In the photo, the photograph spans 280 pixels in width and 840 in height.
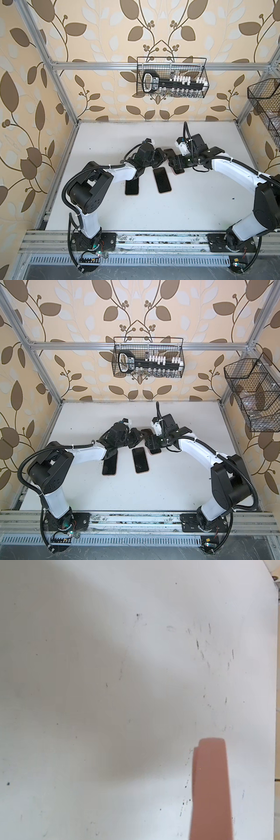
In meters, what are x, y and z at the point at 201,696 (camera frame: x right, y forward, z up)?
(0.072, 0.332, 0.004)

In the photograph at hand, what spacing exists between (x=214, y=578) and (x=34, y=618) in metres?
0.25

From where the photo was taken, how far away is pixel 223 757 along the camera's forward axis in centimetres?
9.2

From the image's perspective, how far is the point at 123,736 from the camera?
237 millimetres

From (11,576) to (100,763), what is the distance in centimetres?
11.6

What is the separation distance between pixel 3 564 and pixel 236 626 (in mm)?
313

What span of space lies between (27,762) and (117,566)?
14.9 cm

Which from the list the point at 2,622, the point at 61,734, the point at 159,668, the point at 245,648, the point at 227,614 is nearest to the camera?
the point at 2,622

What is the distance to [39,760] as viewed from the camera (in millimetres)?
188

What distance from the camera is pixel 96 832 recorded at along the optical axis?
0.702 feet

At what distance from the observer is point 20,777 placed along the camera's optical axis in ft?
0.59

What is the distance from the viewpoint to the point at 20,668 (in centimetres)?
18.4

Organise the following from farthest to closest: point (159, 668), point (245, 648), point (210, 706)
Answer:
point (245, 648)
point (210, 706)
point (159, 668)

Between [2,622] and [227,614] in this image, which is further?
[227,614]

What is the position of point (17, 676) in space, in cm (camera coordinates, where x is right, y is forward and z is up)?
(-6.3, 18.2, 1.1)

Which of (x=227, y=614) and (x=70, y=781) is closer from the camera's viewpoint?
(x=70, y=781)

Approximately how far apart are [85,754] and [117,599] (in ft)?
0.37

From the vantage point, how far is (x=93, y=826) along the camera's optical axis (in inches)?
8.38

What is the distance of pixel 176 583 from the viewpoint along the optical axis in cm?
30.4

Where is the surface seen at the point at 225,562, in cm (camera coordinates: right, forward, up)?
(11.8, 39.5, 17.3)

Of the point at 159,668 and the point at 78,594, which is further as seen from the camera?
the point at 159,668

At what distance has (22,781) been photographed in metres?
0.18

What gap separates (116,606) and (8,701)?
0.10 m
